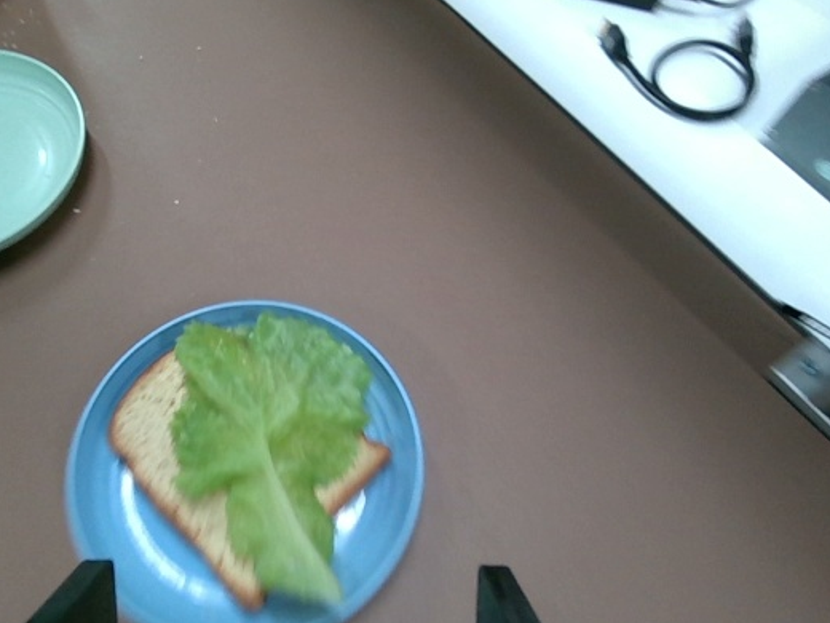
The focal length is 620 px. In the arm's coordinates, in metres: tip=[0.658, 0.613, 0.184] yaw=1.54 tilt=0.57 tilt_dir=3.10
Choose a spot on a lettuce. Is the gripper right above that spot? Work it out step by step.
Lettuce: at (268, 422)
Going straight down, the gripper lands at: (319, 612)
Offset right in the picture ≈ -0.026 m
Offset up in the picture ≈ 0.090 m
Picture right, in the arm's axes = (cos(yaw), sin(yaw)) = (cos(1.54), sin(1.54)) = (0.031, 1.000)
Picture up, in the arm's axes = (-sin(yaw), cos(yaw)) = (-1.000, 0.031)
Move = offset right × picture right + offset up × picture up = -0.026 × (0.031, 1.000) + 0.090 × (-1.000, 0.031) = (-0.091, -0.023) m
New position = tip + move = (0.658, 0.613) + (-0.091, -0.023) = (0.567, 0.590) m
Distance to move = √((-0.091)² + (-0.023)²) = 0.094 m
Lined up (within 0.02 m)? 0.094 ≥ 0.02, so no
